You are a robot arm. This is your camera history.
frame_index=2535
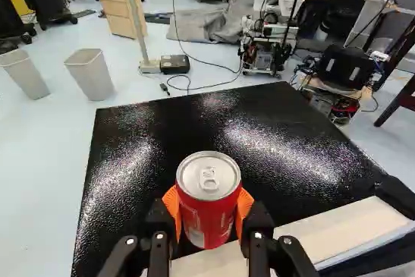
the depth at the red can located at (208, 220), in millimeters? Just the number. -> 168
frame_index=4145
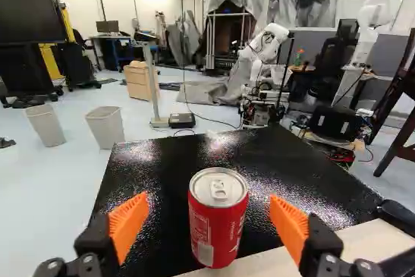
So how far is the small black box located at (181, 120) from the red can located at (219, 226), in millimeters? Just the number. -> 2425
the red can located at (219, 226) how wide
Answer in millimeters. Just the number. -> 52
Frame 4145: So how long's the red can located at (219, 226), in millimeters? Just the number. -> 111
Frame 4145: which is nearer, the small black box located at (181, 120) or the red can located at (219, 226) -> red can
